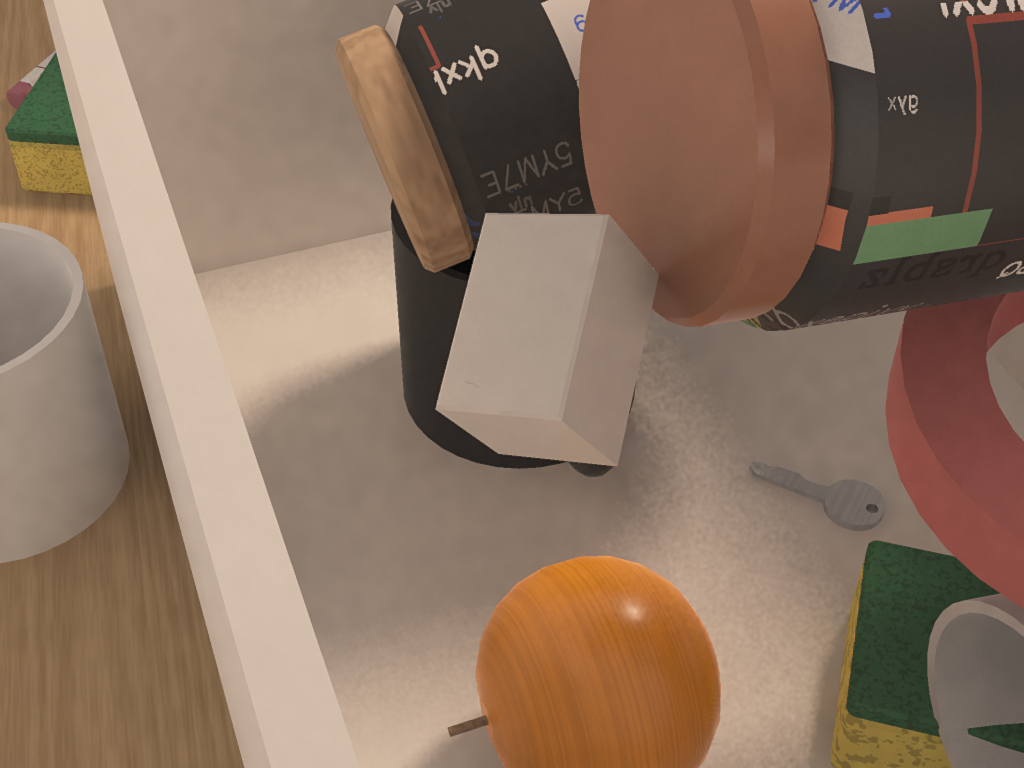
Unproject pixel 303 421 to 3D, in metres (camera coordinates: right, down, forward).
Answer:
(-0.072, 0.013, 0.480)

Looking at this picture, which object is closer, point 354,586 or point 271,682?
point 271,682

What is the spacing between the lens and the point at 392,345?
0.508 metres

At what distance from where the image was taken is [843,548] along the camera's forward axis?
440 mm

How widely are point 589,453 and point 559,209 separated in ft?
0.455

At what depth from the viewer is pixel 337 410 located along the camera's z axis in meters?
0.484

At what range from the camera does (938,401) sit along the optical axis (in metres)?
0.313

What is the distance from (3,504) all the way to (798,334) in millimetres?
281

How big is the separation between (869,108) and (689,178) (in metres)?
0.037

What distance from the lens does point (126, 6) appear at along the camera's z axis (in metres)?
0.457

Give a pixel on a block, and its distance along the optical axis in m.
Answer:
(550, 337), 0.248 m

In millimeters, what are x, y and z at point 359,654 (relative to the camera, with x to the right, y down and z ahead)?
(-45, 80, 410)

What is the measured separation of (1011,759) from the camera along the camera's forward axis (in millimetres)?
353

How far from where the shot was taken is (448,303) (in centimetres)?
42.3

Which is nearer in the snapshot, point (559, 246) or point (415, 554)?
point (559, 246)

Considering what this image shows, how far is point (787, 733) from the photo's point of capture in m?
0.391

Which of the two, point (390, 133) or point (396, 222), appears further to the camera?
point (396, 222)

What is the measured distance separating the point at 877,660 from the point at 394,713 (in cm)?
13.5
